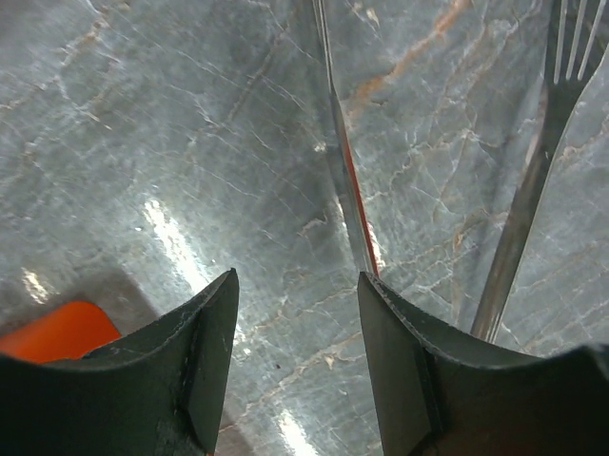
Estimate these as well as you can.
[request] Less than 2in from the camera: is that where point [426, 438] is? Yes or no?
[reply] No.
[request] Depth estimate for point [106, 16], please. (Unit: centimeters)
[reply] 15.5cm or so.
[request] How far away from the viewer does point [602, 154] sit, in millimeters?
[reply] I'd say 185mm.
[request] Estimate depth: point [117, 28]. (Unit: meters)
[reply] Close to 0.157m.
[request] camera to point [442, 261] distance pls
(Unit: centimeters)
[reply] Depth: 19.4cm.
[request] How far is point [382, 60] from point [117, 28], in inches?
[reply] approx 4.5in
